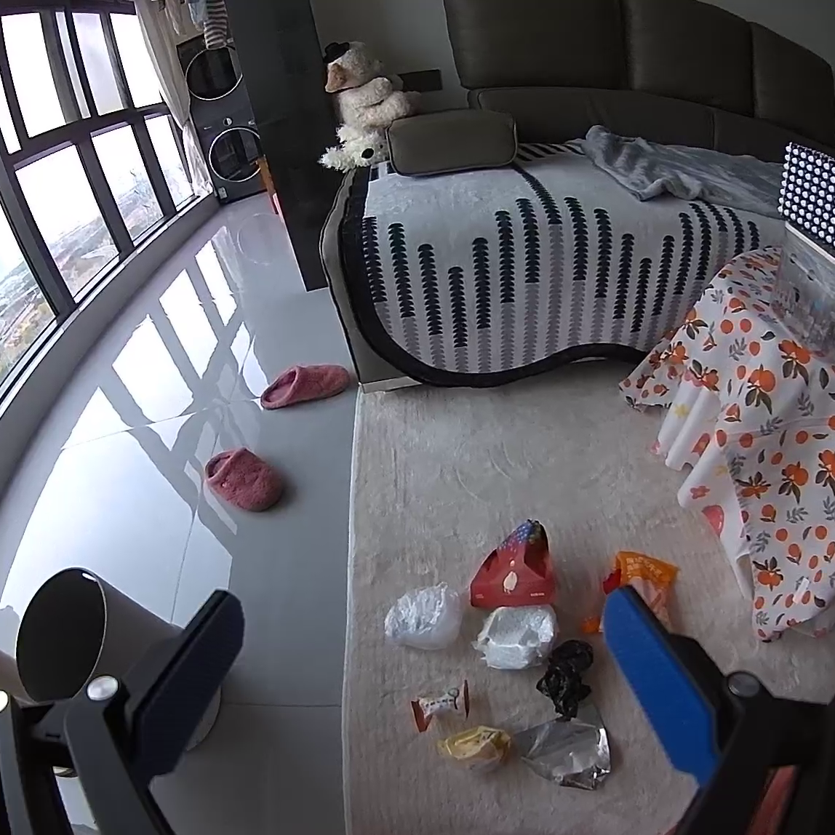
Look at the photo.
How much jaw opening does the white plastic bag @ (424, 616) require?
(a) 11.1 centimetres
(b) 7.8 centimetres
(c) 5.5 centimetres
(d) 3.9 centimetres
a
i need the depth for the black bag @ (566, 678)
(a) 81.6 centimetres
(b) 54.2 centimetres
b
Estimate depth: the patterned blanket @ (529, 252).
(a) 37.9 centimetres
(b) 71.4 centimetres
b
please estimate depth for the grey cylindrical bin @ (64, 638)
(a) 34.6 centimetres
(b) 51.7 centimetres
b
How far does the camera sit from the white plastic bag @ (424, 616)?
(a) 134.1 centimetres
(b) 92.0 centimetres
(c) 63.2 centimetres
c
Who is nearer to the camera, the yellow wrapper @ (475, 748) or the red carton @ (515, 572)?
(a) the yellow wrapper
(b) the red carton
a
